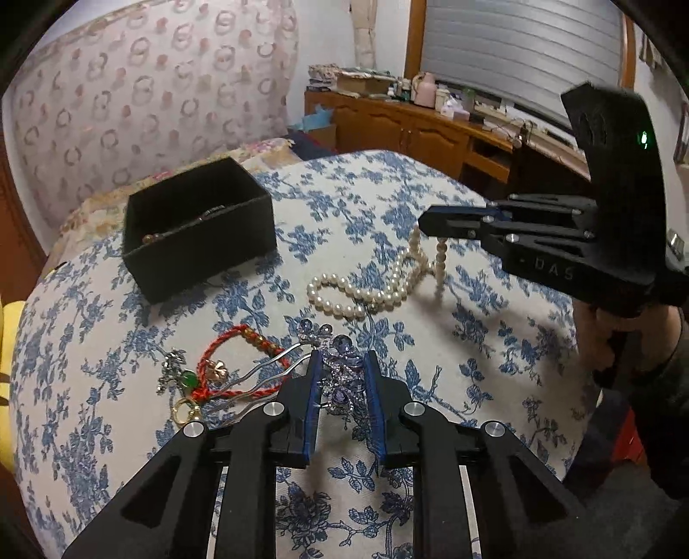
Query: Would you say the purple jeweled hair comb seen at column 336, row 366 or the surface at column 312, row 128 is farther from the camera?
Result: the surface at column 312, row 128
Query: Please determine whether the surface at column 195, row 147 is closer to the camera than the green-stone charm seen at column 186, row 379.
Result: nope
Query: The green-stone charm seen at column 186, row 379 and the surface at column 528, row 284: distance, in centimeters?
Result: 31 cm
Query: Camera distance of the surface at column 330, row 101, in centimeters?
Result: 163 cm
Query: How far does the camera sit from the surface at column 528, row 284, in centimeters?
Result: 23 cm
Query: camera to the surface at column 292, row 108 distance pls
Answer in centimeters.
Result: 183 cm
